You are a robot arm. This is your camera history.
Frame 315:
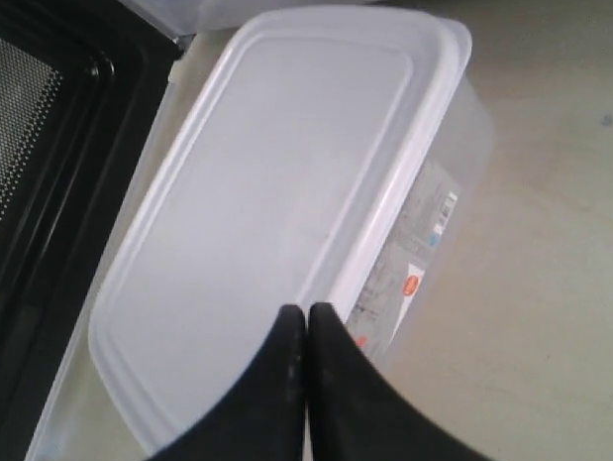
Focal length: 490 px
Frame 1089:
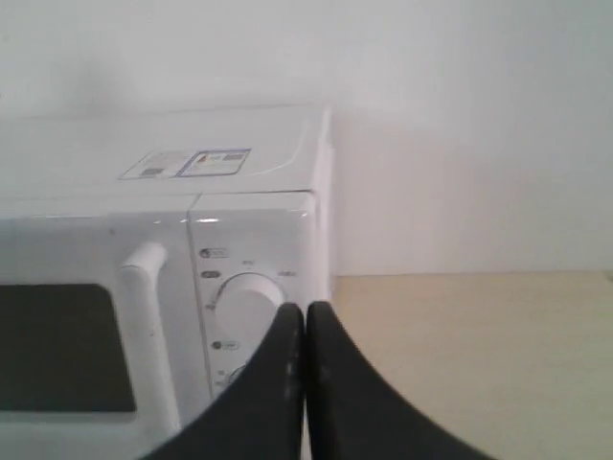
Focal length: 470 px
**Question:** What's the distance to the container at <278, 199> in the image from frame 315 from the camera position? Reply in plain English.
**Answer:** From where the picture was taken, the container at <278, 199> in the image from frame 315 is about 189 mm away.

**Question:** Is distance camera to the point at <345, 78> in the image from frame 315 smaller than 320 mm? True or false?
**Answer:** true

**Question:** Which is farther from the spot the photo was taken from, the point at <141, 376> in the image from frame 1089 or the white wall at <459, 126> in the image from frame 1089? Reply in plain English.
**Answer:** When the point at <141, 376> in the image from frame 1089 and the white wall at <459, 126> in the image from frame 1089 are compared by camera distance, the farther is the white wall at <459, 126> in the image from frame 1089.

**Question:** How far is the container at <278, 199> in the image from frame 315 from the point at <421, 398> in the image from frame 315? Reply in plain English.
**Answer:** Straight-line distance, the container at <278, 199> in the image from frame 315 to the point at <421, 398> in the image from frame 315: 96 mm.

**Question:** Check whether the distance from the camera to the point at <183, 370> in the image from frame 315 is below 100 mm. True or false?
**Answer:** false

